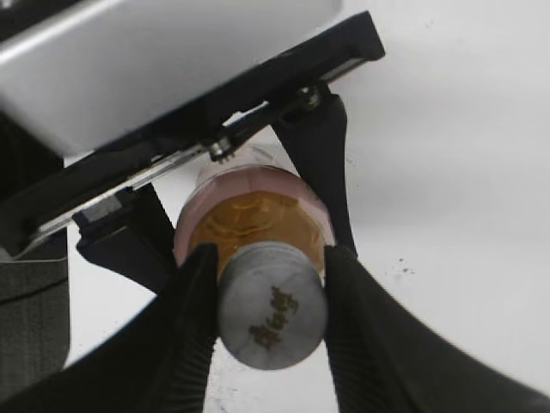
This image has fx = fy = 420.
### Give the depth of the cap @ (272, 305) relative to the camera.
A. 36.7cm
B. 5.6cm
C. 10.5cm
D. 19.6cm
C.

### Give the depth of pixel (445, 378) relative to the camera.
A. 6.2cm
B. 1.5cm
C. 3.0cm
A.

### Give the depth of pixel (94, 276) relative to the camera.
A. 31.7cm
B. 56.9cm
A.

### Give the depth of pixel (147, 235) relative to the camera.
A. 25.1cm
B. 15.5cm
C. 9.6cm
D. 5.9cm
B.

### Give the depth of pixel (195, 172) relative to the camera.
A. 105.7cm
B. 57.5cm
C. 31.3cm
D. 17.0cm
C.

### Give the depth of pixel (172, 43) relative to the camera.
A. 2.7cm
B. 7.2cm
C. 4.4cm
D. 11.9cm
B.

